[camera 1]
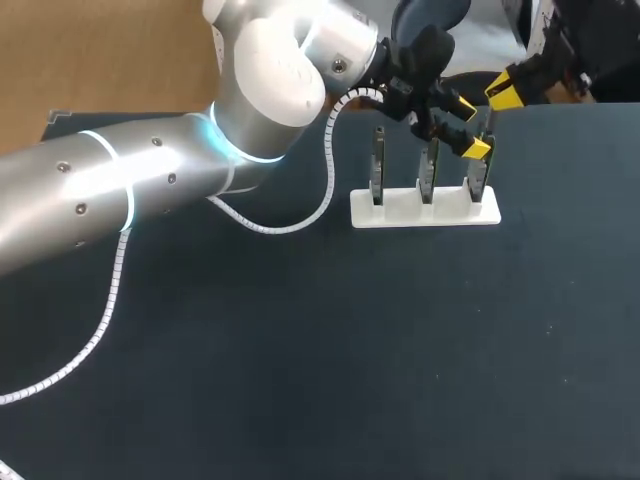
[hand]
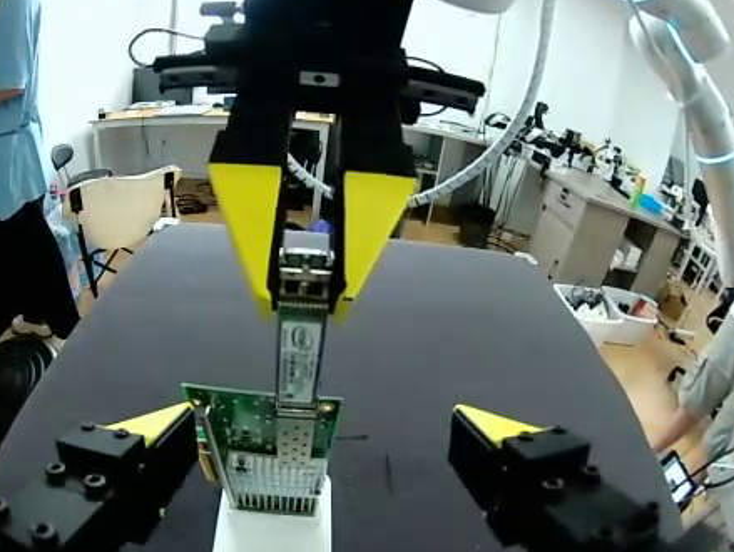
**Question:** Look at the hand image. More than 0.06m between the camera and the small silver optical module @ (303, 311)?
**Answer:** yes

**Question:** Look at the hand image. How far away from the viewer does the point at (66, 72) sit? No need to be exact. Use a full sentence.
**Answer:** The scene depth at the point at (66, 72) is 1.4m.

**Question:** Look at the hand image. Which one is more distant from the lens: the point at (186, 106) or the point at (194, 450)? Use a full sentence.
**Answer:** Comparing the point at (194, 450) and the point at (186, 106), the more distant object is the point at (186, 106).

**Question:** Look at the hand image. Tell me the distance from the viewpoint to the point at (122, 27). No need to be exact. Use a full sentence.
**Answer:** The depth of the point at (122, 27) is 1.8m.

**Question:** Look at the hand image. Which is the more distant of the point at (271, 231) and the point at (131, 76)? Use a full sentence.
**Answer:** Between the point at (271, 231) and the point at (131, 76), the more distant from the lens is the point at (131, 76).

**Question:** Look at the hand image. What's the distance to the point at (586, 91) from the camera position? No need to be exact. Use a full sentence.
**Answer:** The point at (586, 91) sits 2.3m from the camera.

